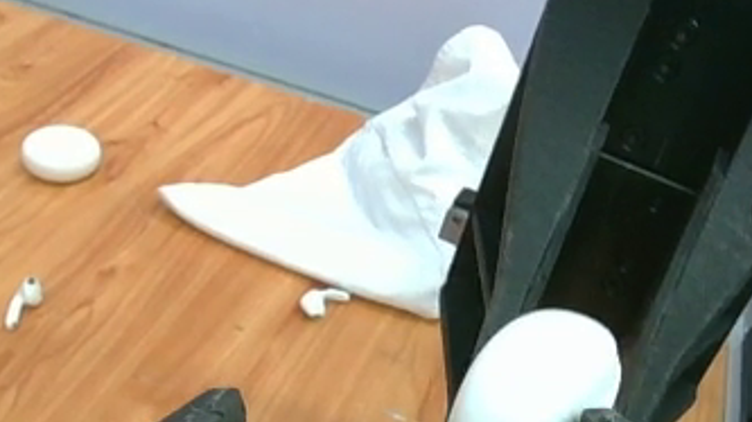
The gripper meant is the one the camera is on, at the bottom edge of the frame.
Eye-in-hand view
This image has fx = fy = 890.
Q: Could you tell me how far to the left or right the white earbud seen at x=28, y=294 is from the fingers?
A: 21 cm to the left.
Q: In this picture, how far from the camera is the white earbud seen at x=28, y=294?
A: 48 cm.
